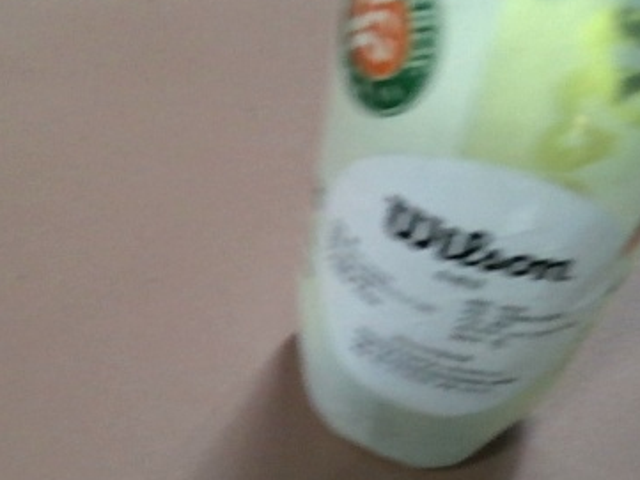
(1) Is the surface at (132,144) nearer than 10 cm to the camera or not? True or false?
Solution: false
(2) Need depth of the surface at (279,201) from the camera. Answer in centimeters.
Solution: 25.8 cm
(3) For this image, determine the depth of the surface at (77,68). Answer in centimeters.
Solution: 30.7 cm
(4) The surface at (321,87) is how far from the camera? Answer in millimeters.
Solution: 315 mm
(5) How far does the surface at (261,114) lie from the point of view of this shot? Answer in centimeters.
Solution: 29.6 cm
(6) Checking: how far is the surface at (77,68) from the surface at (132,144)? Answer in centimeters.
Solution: 6.1 cm
